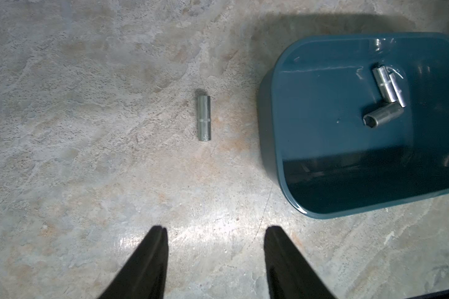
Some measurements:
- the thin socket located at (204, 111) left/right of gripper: left
